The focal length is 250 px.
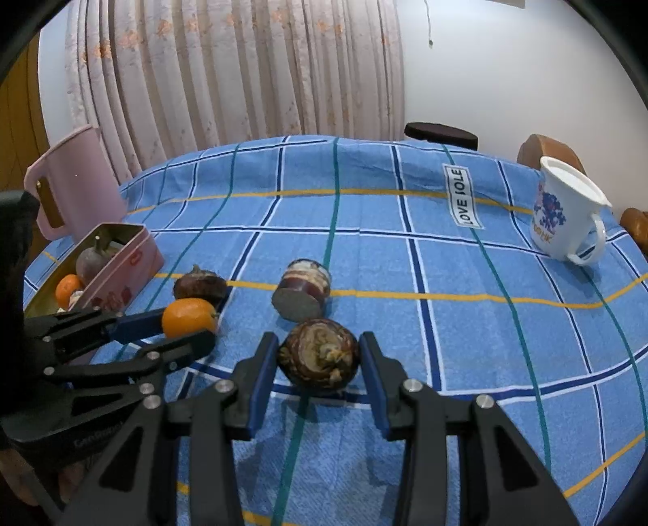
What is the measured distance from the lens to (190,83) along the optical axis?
743mm

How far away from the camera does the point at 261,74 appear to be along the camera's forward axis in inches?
37.43

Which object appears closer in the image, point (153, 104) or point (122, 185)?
point (122, 185)

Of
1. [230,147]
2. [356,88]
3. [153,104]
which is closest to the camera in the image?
[230,147]

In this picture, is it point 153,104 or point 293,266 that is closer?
point 293,266

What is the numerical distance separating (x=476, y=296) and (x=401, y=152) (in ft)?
0.671

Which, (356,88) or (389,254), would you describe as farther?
(356,88)

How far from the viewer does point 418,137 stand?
62.38 inches

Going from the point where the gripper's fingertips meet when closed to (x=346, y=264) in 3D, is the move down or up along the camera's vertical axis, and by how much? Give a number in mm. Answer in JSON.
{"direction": "up", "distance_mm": 47}

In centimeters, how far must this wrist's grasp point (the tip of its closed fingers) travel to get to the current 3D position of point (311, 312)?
3.3

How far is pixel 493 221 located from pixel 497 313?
154mm

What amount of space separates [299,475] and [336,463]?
20mm

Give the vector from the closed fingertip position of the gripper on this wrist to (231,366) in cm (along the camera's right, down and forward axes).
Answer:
(-5.6, 2.1, 1.7)

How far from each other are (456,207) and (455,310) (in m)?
0.163

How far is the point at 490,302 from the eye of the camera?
0.157 metres

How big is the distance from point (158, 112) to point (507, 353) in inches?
49.32

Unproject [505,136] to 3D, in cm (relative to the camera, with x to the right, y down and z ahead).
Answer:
(172.9, -129.3, 148.7)

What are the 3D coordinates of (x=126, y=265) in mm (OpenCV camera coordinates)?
(-184, -12, 188)

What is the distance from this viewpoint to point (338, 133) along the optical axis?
5.067 ft

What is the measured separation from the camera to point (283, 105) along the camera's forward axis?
1.109m

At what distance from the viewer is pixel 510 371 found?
0.378 ft

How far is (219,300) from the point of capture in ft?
0.599

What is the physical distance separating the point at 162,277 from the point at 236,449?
0.185m

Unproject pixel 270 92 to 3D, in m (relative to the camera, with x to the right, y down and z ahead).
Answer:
(-0.249, -1.010, 1.058)

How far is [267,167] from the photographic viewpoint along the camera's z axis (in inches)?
12.52

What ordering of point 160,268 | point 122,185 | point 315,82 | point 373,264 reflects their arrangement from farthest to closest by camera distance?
point 315,82 > point 122,185 > point 160,268 > point 373,264

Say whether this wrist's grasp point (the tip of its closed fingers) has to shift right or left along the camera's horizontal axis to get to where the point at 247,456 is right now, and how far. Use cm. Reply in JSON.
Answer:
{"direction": "left", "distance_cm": 3.8}
